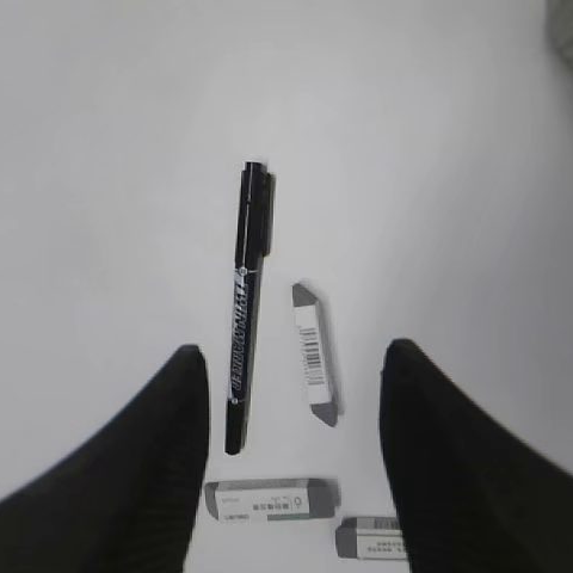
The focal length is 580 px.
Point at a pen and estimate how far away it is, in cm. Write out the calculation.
Position in the image: (246, 306)
Edges: (238, 453), (259, 162)
Apparent size = √((259 - 238)² + (453 - 162)²) = 292 px
True size ≈ 13.7 cm
Distance = focal length · true size / apparent size = 580 · 13.7 / 292 = 27.2 cm
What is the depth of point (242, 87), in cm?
25.9
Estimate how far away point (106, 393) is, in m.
0.29
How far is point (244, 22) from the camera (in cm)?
25.5
